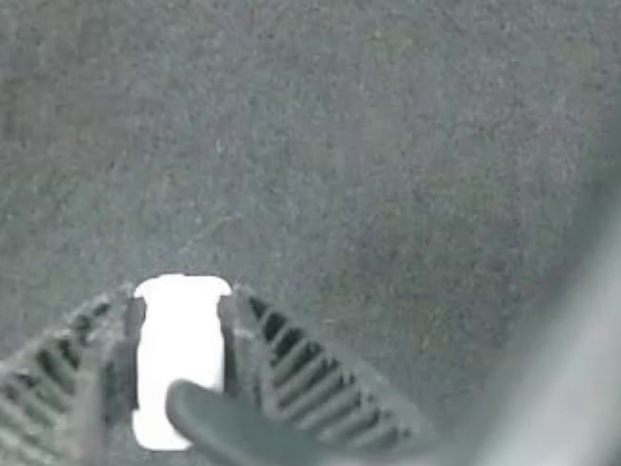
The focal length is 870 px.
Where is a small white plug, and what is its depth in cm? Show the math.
Location: (183, 332)
Edges: (137, 361), (225, 363)
Apparent size = √((225 − 137)² + (363 − 361)²) = 88 px
Physical size ≈ 1.2 cm
Depth = focal length × physical size / apparent size = 870 × 1.2 / 88 = 11.9 cm
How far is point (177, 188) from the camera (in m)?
0.20
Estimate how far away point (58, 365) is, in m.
0.10
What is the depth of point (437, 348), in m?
0.19
